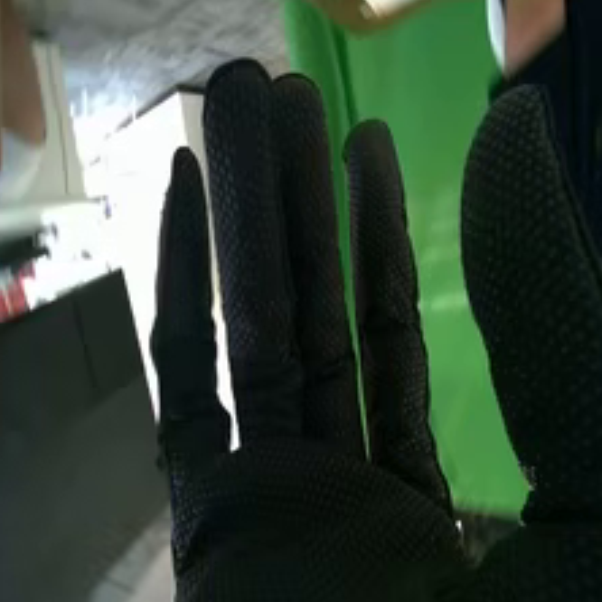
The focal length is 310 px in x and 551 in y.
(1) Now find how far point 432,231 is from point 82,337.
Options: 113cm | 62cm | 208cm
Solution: 113cm
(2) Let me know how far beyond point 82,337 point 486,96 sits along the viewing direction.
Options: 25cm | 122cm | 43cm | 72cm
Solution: 43cm
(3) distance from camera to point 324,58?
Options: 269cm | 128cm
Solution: 128cm
